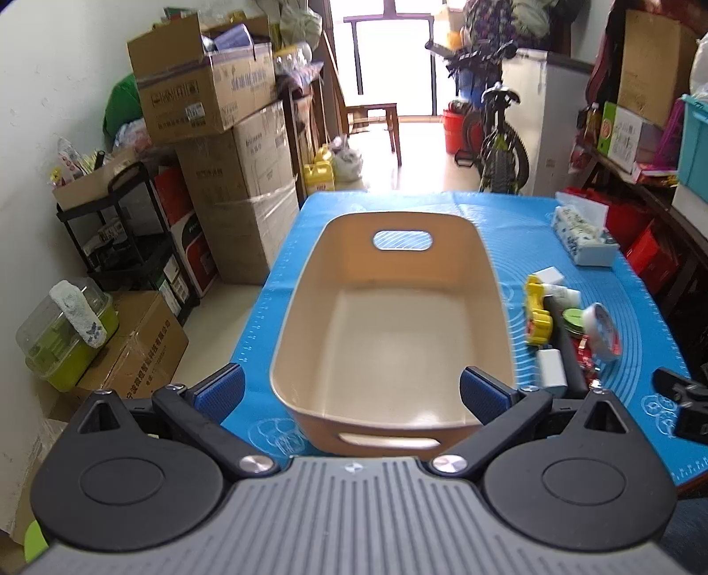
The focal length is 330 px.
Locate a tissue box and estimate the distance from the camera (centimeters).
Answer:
(582, 241), 45.9 centimeters

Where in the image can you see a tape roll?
[601,330]

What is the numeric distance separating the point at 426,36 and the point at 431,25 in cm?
13.2

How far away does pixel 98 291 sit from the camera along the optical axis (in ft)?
2.388

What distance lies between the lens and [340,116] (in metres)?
1.865

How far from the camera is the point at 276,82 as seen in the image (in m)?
1.049

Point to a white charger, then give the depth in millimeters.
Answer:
(552,373), 300 millimeters

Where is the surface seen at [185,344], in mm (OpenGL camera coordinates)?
(-571, -184, -1004)

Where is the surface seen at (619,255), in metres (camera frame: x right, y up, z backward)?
(0.525, 0.069, -0.498)

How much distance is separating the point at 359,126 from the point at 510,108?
1.137 meters

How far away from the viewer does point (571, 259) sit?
50.2 centimetres

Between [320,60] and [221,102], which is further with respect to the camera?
[320,60]

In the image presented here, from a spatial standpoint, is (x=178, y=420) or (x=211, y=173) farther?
(x=211, y=173)

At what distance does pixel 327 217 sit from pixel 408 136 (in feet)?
7.443

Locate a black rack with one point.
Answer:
(124, 230)

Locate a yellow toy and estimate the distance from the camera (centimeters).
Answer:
[537, 316], 36.5 centimeters

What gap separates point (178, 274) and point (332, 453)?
3.257 feet

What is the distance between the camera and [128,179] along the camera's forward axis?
756 mm

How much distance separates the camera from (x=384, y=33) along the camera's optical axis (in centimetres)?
233.5

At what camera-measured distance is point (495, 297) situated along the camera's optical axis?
11.99 inches

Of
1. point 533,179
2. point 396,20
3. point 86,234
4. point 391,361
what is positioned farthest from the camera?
point 396,20

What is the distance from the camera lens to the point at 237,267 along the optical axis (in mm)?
1197

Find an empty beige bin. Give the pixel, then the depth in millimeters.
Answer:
(398,336), 415 millimeters
